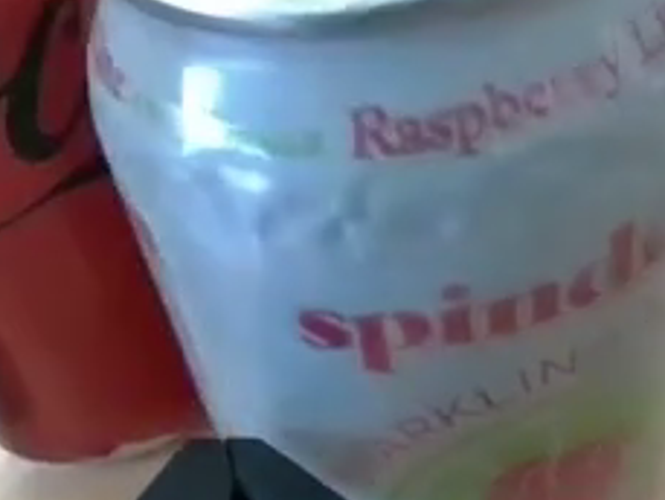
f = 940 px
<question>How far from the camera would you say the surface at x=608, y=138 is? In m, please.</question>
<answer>0.083 metres.</answer>
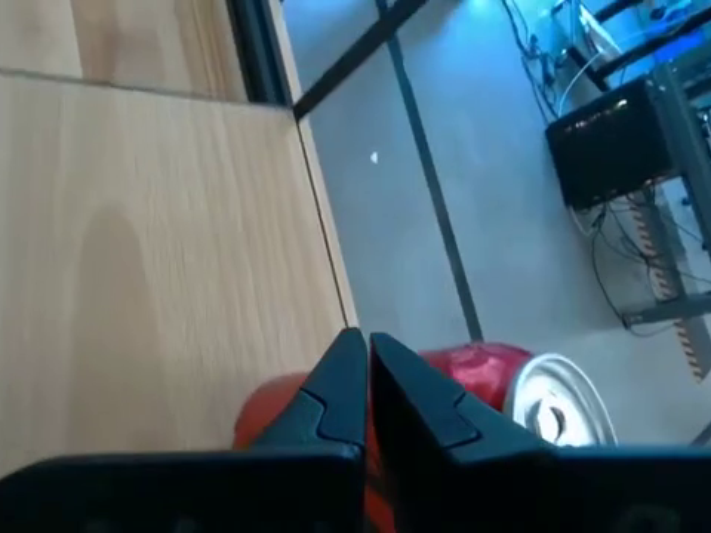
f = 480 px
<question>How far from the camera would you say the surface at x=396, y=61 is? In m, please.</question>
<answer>1.926 metres.</answer>
